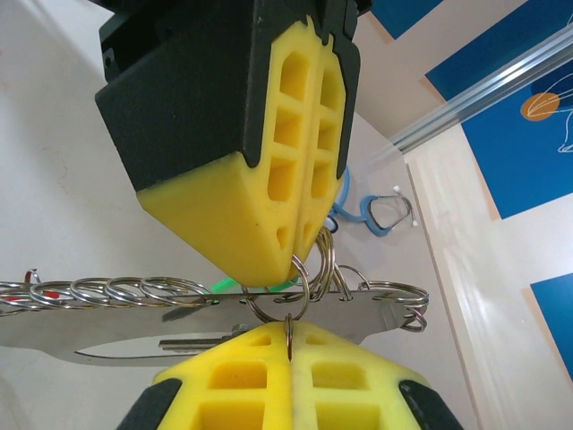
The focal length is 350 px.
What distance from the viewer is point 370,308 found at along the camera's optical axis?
108 mm

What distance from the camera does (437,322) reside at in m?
0.56

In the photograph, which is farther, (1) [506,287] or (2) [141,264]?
(1) [506,287]

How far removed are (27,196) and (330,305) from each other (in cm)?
21.4

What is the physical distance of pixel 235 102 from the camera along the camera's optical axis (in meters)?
0.07

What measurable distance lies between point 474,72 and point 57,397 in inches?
32.21

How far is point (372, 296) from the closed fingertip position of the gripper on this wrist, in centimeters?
2.9

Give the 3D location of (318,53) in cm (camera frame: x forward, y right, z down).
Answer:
(8.8, 0.8, -4.1)

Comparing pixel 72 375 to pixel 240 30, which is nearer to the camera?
pixel 240 30

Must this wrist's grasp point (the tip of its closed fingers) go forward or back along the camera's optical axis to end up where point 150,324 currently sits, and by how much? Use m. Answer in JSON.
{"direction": "forward", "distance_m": 0.025}

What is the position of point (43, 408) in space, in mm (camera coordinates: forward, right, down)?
(184, -127, 102)

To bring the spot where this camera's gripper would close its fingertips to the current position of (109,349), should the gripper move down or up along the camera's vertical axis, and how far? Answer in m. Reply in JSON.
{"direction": "down", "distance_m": 0.050}

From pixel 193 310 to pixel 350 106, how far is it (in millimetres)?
79

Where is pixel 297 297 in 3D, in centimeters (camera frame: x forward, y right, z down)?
(10.3, 0.4, 2.4)

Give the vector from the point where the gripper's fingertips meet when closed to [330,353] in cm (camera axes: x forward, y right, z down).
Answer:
(-2.1, 0.8, -0.5)

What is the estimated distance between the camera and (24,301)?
4.40 inches

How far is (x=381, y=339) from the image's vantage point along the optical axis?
42.9 centimetres

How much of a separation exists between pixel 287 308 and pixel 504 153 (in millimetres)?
721

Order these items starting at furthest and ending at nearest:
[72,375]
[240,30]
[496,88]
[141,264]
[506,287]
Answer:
1. [496,88]
2. [506,287]
3. [141,264]
4. [72,375]
5. [240,30]

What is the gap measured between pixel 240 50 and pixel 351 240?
43.1cm

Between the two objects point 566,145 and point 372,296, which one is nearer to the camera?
point 372,296

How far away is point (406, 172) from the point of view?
75.9cm

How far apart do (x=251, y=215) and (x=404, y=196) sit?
0.64 meters

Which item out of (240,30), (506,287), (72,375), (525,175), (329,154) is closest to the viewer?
(240,30)

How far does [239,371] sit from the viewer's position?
0.236 feet

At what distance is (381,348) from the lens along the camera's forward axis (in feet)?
1.38

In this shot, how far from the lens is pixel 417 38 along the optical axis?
2.096ft
